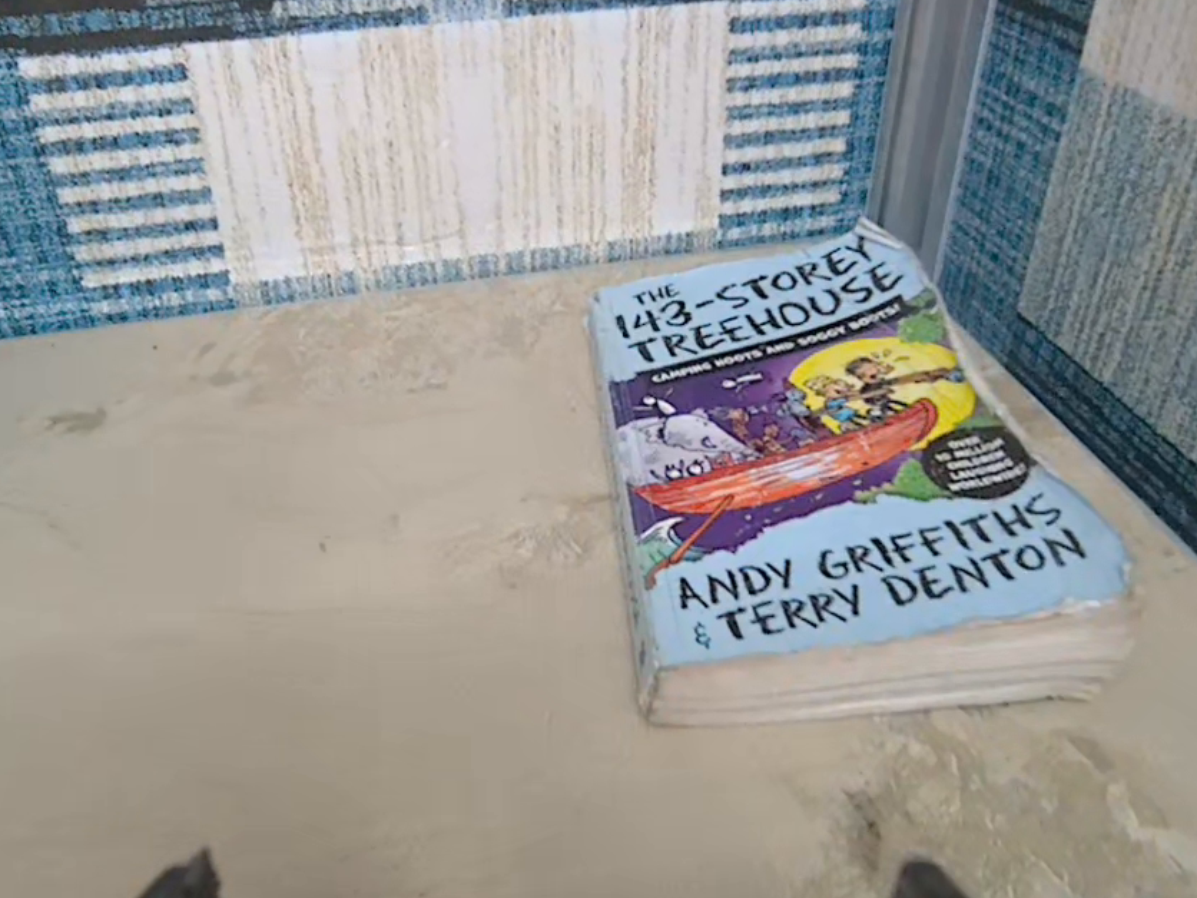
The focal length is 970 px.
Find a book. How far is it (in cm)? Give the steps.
Location: (866, 560)
Edges: (624, 505), (1029, 451)
Apparent span = sqrt((1029 - 624)^2 + (505 - 451)^2) = 409 px
Physical span: about 12.5 cm
Distance = focal length * physical span / apparent span = 970 * 12.5 / 409 = 29.6 cm
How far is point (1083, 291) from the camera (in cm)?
42.0
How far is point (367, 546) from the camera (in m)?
0.324
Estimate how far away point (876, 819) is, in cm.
24.1
